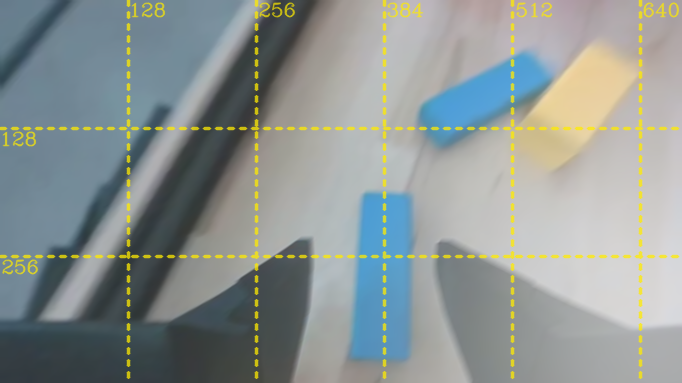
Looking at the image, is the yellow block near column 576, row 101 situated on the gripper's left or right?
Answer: right
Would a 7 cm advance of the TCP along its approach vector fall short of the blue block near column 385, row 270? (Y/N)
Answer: N
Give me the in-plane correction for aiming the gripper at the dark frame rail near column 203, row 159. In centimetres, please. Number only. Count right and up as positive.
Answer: [-8.3, 1.2]
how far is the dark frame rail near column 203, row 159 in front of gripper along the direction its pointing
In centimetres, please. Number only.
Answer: 7.5
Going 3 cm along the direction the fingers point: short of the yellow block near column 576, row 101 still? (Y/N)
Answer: Y
